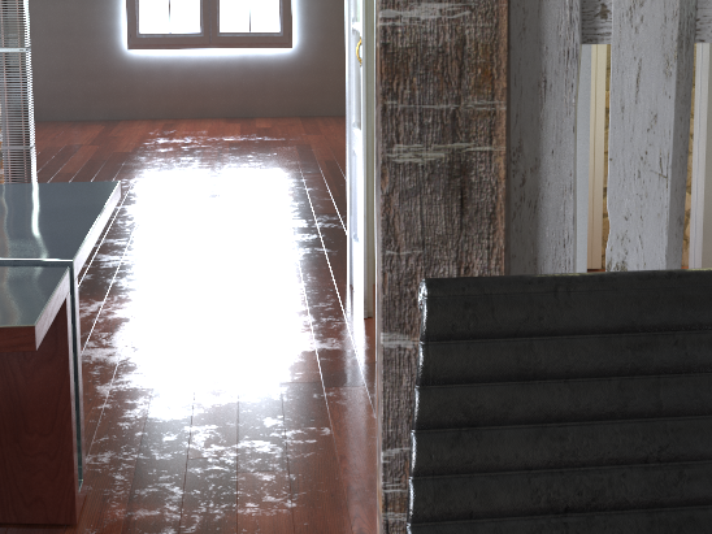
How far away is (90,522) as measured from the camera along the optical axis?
303cm

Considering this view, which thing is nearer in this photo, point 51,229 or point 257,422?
point 51,229

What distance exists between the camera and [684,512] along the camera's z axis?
4.54 ft

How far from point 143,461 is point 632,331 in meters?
2.27

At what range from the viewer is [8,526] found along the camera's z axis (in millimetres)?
3021

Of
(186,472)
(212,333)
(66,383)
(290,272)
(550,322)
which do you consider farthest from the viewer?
(290,272)

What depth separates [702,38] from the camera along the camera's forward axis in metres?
1.66

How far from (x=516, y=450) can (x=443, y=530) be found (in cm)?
12

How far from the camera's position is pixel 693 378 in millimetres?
1390

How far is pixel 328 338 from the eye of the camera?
447 centimetres

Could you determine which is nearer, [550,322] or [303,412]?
[550,322]

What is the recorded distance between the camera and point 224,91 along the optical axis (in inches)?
441

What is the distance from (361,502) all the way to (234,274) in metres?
2.43

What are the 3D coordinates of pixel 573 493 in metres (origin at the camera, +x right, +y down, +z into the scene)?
(0.25, 0.26, 1.37)

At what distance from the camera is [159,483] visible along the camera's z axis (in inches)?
128

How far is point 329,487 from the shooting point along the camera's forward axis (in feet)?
10.5

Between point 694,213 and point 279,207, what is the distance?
320cm

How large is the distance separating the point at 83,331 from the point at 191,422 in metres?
1.09

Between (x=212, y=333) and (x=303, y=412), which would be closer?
(x=303, y=412)

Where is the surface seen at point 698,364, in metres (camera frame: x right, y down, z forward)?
(0.41, 0.12, 1.38)

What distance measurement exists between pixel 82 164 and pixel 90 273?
329cm

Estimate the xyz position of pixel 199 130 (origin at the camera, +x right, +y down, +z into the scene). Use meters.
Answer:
(-1.41, -1.23, 10.35)

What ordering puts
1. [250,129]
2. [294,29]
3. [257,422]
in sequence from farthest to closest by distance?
[294,29], [250,129], [257,422]
